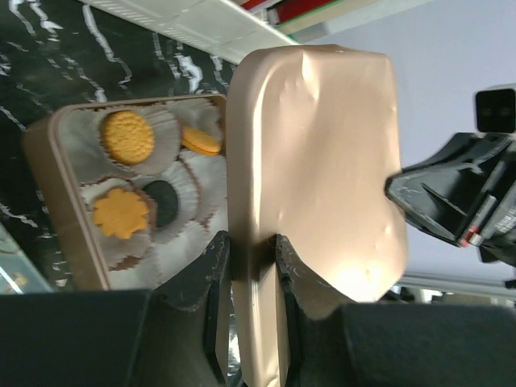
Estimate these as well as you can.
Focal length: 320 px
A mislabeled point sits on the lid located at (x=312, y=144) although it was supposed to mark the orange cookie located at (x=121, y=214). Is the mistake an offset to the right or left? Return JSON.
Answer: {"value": "right"}
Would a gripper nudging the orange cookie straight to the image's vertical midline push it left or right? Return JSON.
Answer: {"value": "right"}
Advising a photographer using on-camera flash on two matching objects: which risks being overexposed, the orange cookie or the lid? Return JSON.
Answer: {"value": "the lid"}
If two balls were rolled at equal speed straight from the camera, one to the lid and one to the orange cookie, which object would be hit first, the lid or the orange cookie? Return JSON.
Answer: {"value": "the lid"}
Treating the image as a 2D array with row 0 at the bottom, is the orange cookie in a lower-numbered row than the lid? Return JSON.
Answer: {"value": "yes"}
